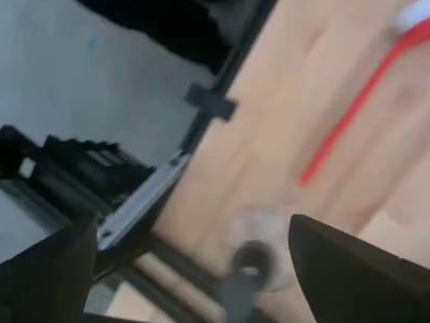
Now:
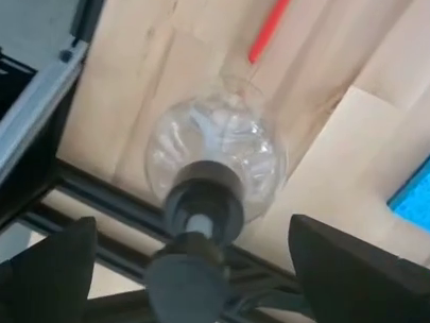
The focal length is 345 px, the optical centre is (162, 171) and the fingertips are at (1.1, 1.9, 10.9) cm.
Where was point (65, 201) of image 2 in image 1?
[153, 266]
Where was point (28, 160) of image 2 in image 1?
[134, 229]
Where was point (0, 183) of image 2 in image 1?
[118, 240]
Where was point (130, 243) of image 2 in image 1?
[191, 307]
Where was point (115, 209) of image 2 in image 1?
[187, 276]
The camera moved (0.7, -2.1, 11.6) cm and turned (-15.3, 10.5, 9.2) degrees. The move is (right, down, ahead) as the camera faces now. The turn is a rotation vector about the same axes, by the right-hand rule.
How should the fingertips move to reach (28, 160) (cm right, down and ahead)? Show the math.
In image 1: (134, 229)
Lens distortion: small
Corrected for the turn = (134, 229) rotated by (15.3, -10.5, -9.2) degrees = (72, 146)
Shift in x = 72 - 28 = 44 px
Pixels from centre = 72 - 162 = -90 px
Depth = (focal length * move right - pixels from centre * move ahead) / shift = (345 * 0.7 - (-90) * 11.6) / 44 = (241.5 - (-1044)) / 44 = 1285.5 / 44 = 29.2 cm
Right of the camera = (x - centre x) * depth / focal length = (28 - 162) * 29.2 / 345 = -11.3 cm
Down from the camera = (y - centre y) * depth / focal length = (160 - 171) * 29.2 / 345 = -0.9 cm
From the fingertips = (right, down, depth) - fingertips = (-11.3, -0.9, 29.2) - (1.1, 1.9, 10.9) = (-12.4, -2.8, 18.3) cm
Between the fingers? no
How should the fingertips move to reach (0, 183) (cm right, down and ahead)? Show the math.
In image 1: (118, 240)
Lens distortion: small
Corrected for the turn = (118, 240) rotated by (15.3, -10.5, -9.2) degrees = (58, 159)
Shift in x = 58 - 0 = 58 px
Pixels from centre = 58 - 162 = -104 px
Depth = (focal length * move right - pixels from centre * move ahead) / shift = (345 * 0.7 - (-104) * 11.6) / 58 = (241.5 - (-1206.4)) / 58 = 1447.9 / 58 = 25.0 cm
Right of the camera = (x - centre x) * depth / focal length = (0 - 162) * 25.0 / 345 = -11.7 cm
Down from the camera = (y - centre y) * depth / focal length = (183 - 171) * 25.0 / 345 = 0.9 cm
From the fingertips = (right, down, depth) - fingertips = (-11.7, 0.9, 25.0) - (1.1, 1.9, 10.9) = (-12.8, -1.0, 14.1) cm
Between the fingers? no
